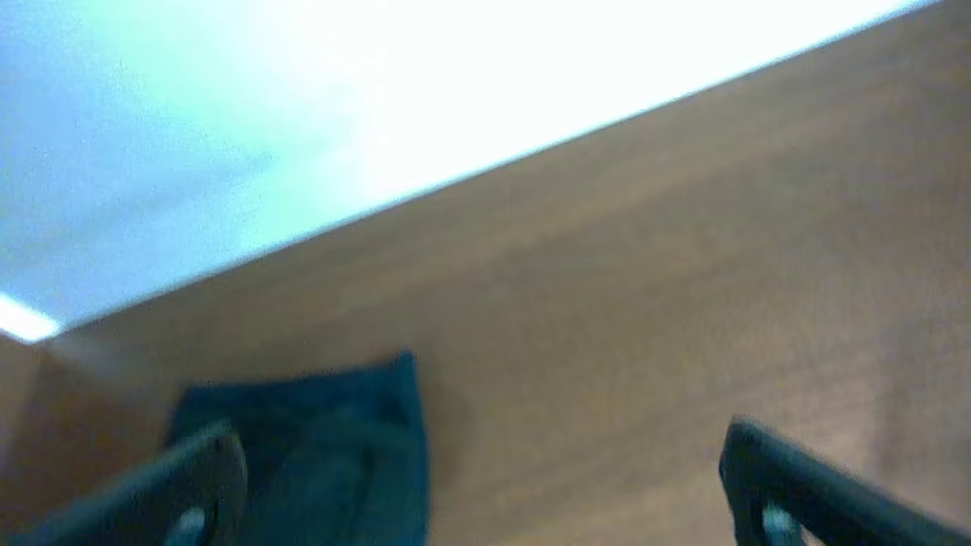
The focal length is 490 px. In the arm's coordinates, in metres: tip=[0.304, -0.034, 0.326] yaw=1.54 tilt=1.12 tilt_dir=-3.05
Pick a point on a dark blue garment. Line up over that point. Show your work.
Dark blue garment: at (328, 426)
Going straight down, the gripper lands: below the image
Gap right in the image ≈ -0.203 m
Gap up in the image ≈ 0.116 m
Image right, in the arm's axes = (cos(yaw), sin(yaw)) = (cos(1.54), sin(1.54)) = (0.031, 1.000)
Image up, in the arm's axes = (-sin(yaw), cos(yaw)) = (-1.000, 0.031)
Move = gap right · image right + gap up · image up = -0.203 · (0.031, 1.000) + 0.116 · (-1.000, 0.031) = (-0.122, -0.199) m
New position = tip + move = (0.304, -0.034) + (-0.122, -0.199) = (0.182, -0.233) m
Length of the move = √((-0.122)² + (-0.199)²) = 0.233 m
Lined up already (within 0.02 m)? 0.233 ≥ 0.02, so no
